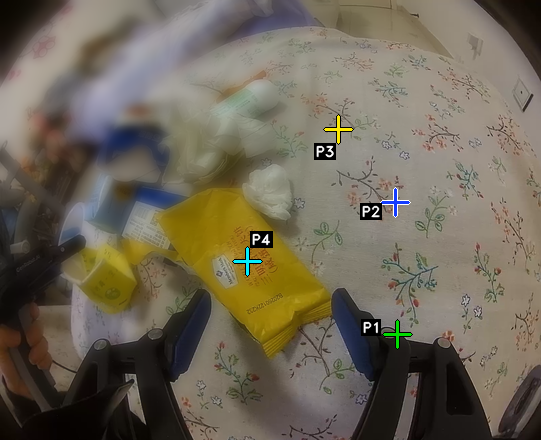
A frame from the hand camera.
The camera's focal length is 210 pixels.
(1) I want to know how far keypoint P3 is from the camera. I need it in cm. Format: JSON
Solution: {"value_cm": 16.3}
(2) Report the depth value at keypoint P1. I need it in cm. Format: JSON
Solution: {"value_cm": 7.0}
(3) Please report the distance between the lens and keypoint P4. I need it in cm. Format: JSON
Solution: {"value_cm": 12.9}
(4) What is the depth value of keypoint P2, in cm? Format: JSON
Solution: {"value_cm": 13.4}
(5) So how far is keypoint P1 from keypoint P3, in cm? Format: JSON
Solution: {"value_cm": 16.7}
